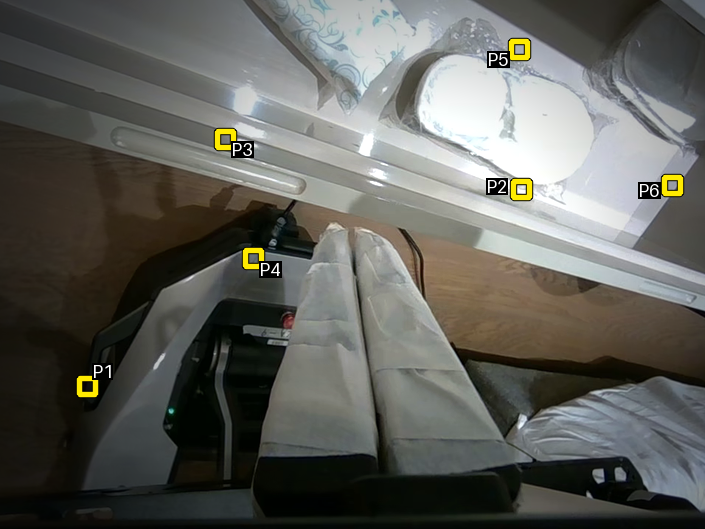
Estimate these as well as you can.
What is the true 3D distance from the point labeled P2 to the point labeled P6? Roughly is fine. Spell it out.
thirty-one centimetres
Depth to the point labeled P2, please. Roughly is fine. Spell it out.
seventy centimetres
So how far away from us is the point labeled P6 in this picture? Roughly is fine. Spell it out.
eighty-two centimetres
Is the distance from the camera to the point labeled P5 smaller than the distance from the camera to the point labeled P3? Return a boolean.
false
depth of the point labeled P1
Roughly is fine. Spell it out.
seventy-six centimetres
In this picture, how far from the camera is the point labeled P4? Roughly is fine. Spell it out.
seventy-four centimetres
